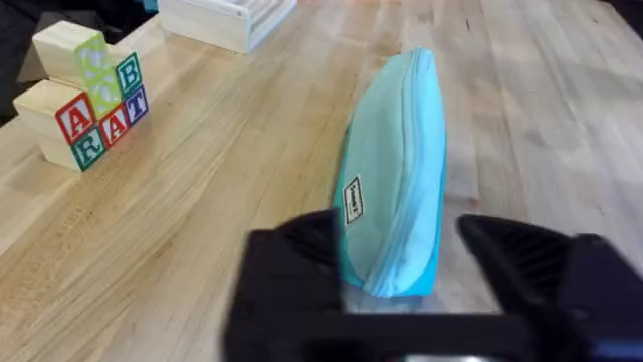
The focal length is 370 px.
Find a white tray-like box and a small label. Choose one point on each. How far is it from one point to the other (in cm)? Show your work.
White tray-like box: pixel (231, 24), depth ≈ 41.1 cm
Small label: pixel (354, 202), depth ≈ 23.2 cm
Gap across the image ≈ 22.6 cm
Depth gap = 41.1 − 23.2 = 17.9 cm
Straight-line distance = √(gap across the image² + depth gap²) = √(22.6² + 17.9²) = 28.8 cm
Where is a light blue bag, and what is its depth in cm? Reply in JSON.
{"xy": [389, 190], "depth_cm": 20.4}
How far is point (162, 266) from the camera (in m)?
0.242
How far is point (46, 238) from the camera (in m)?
0.243
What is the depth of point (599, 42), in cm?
63.9
